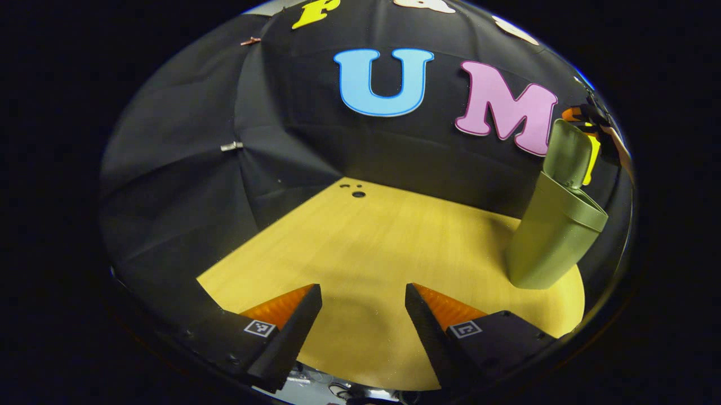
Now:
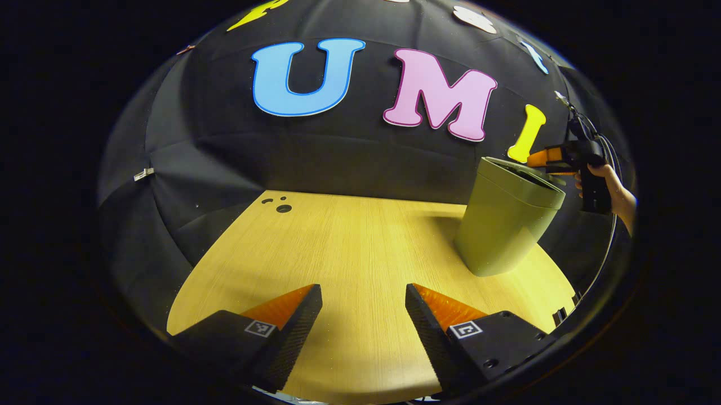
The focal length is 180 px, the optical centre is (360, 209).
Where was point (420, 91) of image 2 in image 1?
[488, 102]
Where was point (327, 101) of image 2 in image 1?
[406, 105]
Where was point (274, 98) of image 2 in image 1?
[359, 98]
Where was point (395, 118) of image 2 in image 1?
[466, 126]
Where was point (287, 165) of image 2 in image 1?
[367, 158]
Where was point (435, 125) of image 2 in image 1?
[502, 136]
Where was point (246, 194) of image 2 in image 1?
[326, 178]
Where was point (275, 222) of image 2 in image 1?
[347, 205]
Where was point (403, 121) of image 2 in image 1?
[473, 130]
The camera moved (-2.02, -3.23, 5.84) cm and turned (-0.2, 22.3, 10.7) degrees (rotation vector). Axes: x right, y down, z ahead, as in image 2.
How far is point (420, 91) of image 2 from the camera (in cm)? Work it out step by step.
Same point in image 1: (488, 102)
Lens distortion: too large to triangulate
Depth ≈ 40.2 cm
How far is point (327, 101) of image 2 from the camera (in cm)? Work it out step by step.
Same point in image 1: (406, 105)
Lens distortion: too large to triangulate
Depth ≈ 43.0 cm
